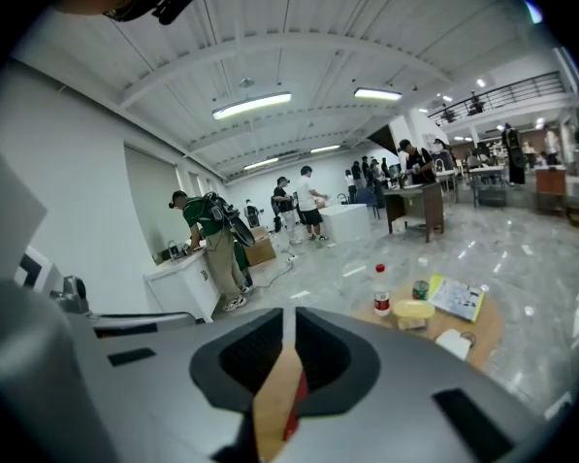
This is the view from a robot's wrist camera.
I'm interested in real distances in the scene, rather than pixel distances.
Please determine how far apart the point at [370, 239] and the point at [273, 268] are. I get 1.80 m.
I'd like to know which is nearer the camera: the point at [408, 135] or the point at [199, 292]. The point at [199, 292] is nearer the lens.
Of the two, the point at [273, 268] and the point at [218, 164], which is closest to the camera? The point at [273, 268], it seems.
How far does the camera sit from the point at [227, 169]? Approximately 4.39 m.
